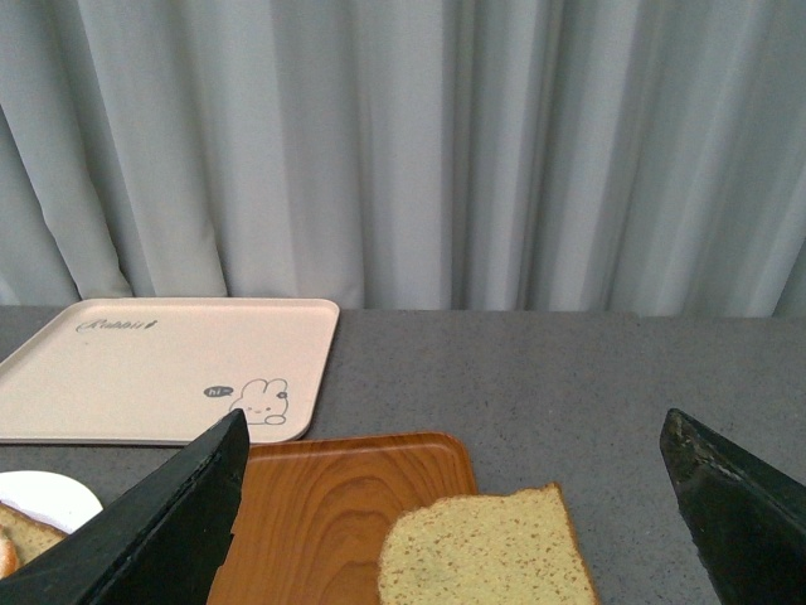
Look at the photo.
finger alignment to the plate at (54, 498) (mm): left 290; down 263
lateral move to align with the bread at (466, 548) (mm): right 36
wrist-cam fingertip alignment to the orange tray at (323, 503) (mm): left 77; down 285
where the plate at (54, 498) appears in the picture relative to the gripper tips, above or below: below
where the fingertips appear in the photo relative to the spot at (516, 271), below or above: below
